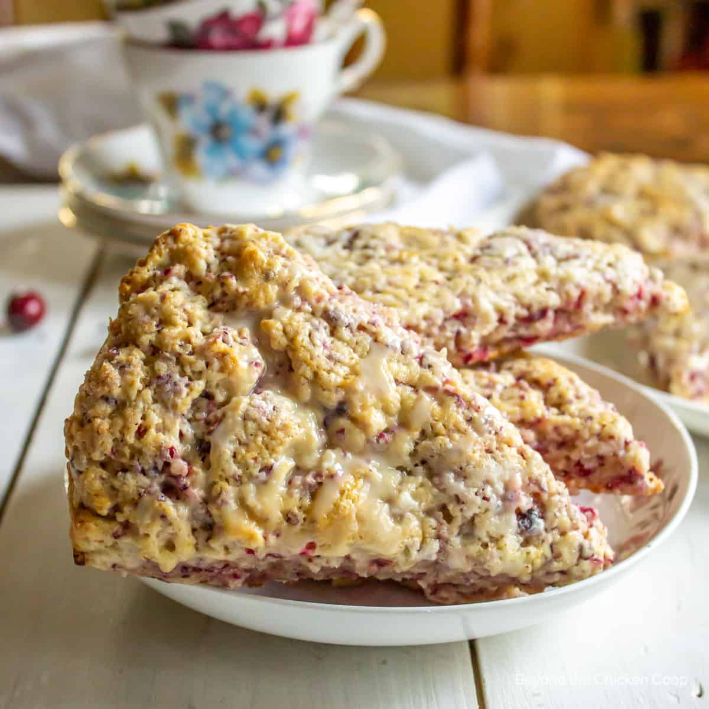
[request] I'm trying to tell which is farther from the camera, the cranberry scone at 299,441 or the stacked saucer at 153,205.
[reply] stacked saucer
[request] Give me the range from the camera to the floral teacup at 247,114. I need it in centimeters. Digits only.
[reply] 56.6
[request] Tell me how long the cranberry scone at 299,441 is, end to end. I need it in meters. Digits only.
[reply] 0.119
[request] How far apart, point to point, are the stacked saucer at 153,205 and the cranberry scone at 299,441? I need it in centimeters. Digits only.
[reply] 29.2
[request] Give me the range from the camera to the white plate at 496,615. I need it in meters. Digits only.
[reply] 0.313
